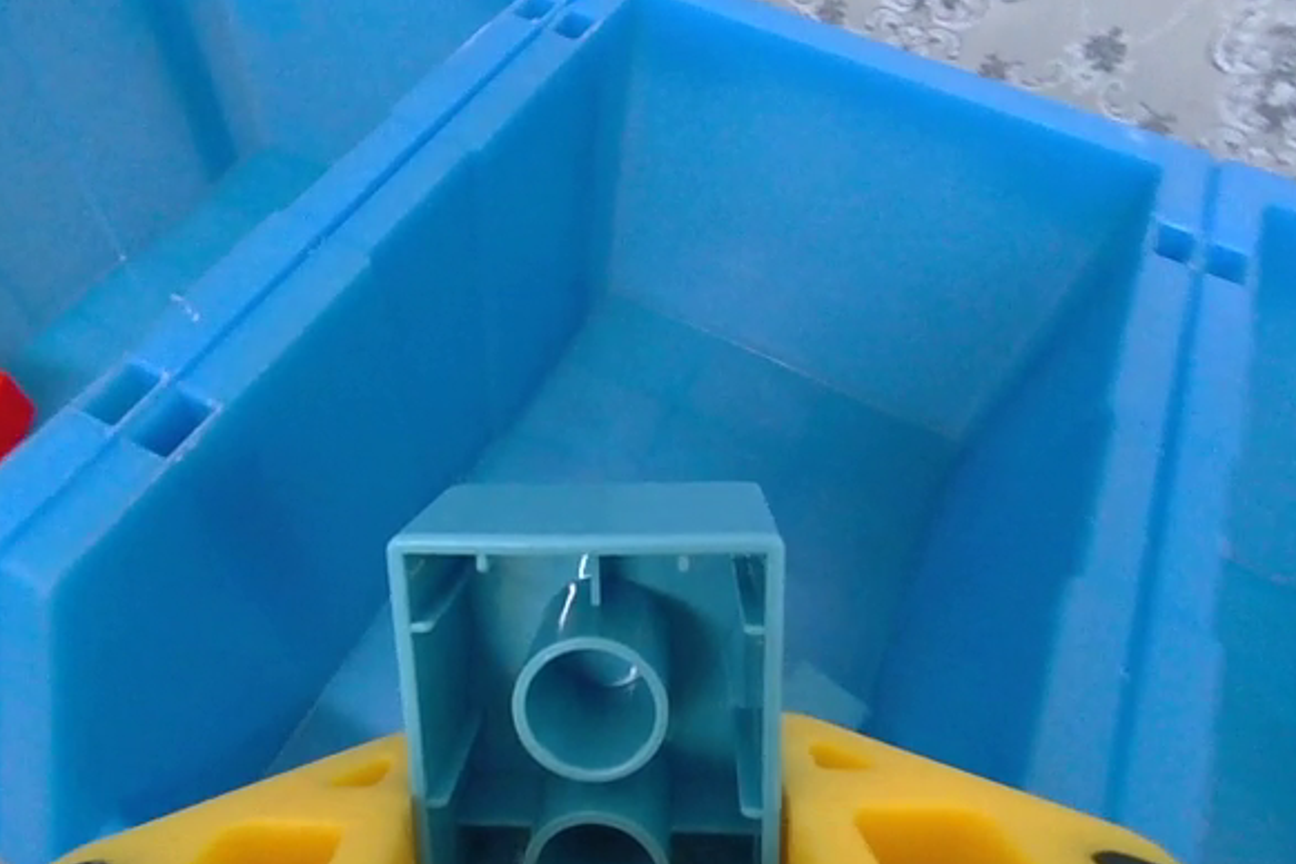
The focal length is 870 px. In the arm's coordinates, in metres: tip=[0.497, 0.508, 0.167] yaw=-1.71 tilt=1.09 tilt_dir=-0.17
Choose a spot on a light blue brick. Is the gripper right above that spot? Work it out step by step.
Light blue brick: at (586, 680)
Where the gripper would land: (598, 764)
Error right in the picture ~ -0.002 m
Error up in the picture ~ 0.002 m
Picture right, in the arm's axes = (cos(yaw), sin(yaw)) = (cos(-1.71), sin(-1.71)) = (-0.139, -0.990)
Picture up, in the arm's axes = (-sin(yaw), cos(yaw)) = (0.990, -0.139)
Move = error right * picture right + error up * picture up = -0.002 * (-0.139, -0.990) + 0.002 * (0.990, -0.139) = (0.002, 0.002) m
New position = tip + move = (0.497, 0.508) + (0.002, 0.002) = (0.499, 0.510) m
Distance to move = sqrt(0.002**2 + 0.002**2) = 0.003 m
Lined up (within 0.02 m)? 0.003 < 0.02, so yes
